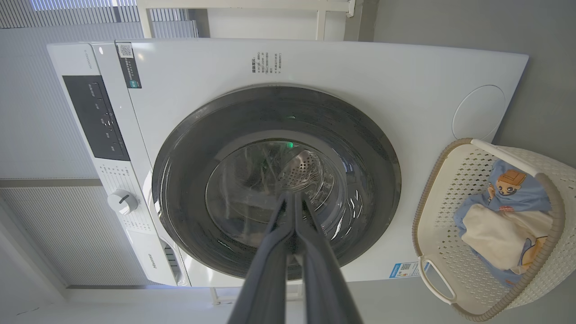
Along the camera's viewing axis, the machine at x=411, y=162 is 436 millimetres out.
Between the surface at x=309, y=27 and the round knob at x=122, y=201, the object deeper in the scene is the surface at x=309, y=27.
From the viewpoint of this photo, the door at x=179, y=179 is 385 millimetres away.
